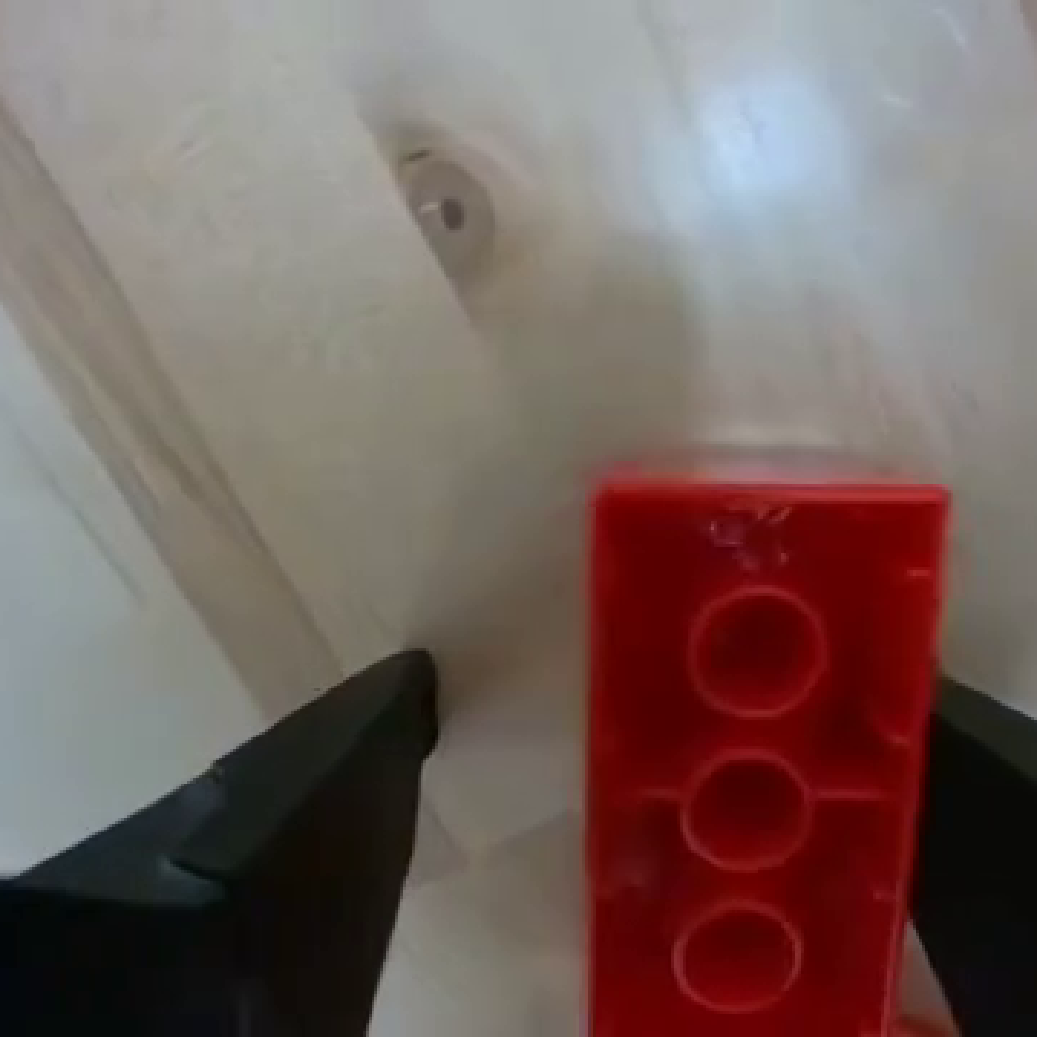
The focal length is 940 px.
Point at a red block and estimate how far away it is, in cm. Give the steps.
Pixel: (764, 577)
Opposite edges: (588, 753), (919, 758)
Apparent span = √((919 − 588)² + (758 − 753)²) = 331 px
Actual span ≈ 2.9 cm
Distance from the camera = focal length × actual span / apparent span = 940 × 2.9 / 331 = 8.2 cm
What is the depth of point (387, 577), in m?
0.10
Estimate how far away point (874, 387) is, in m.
0.10
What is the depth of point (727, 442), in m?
0.10
